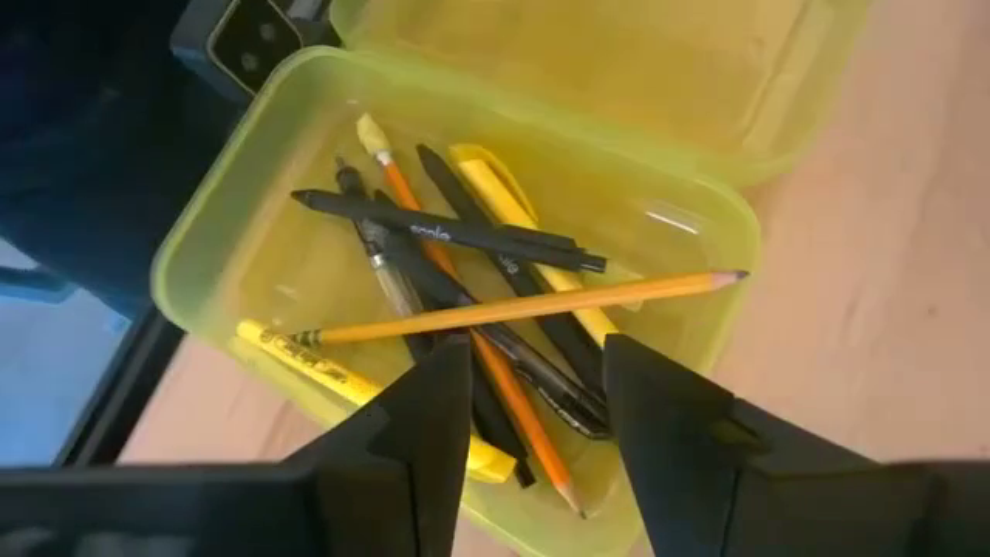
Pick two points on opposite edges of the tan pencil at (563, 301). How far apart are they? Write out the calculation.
Real span ≈ 17.0 cm
Endpoints: (318, 336), (746, 276)
Span in the image = √((746 - 318)² + (336 - 276)²) = 432 px
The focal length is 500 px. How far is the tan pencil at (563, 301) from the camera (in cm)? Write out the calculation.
Depth = focal length · real span / span in the image = 500 · 17.0 / 432 = 19.7 cm
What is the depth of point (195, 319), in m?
0.222
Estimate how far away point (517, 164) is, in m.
0.223
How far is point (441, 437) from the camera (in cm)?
7.3
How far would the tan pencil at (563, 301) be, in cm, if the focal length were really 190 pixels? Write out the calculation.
Depth = focal length · real span / span in the image = 190 · 17.0 / 432 = 7.5 cm
